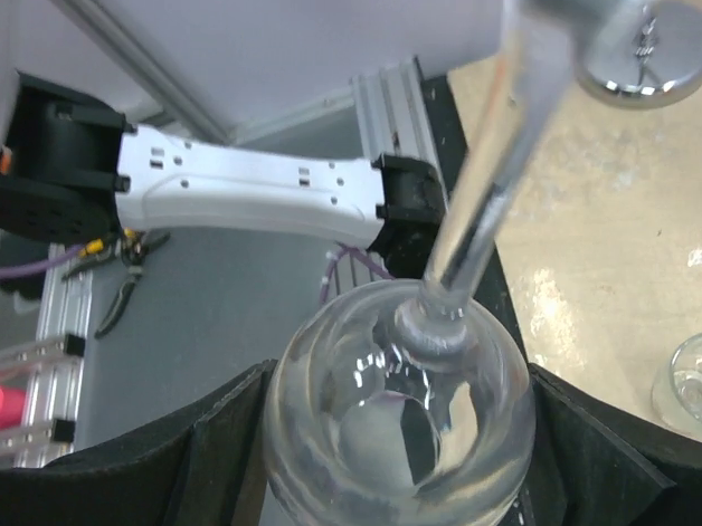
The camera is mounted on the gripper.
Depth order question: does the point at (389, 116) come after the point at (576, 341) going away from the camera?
yes
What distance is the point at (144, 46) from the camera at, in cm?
about 61.1 cm
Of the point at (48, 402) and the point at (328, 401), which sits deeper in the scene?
the point at (48, 402)
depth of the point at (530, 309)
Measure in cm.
about 47.4 cm
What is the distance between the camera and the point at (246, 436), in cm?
about 10.3 cm
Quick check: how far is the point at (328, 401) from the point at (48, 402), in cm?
about 68.5 cm
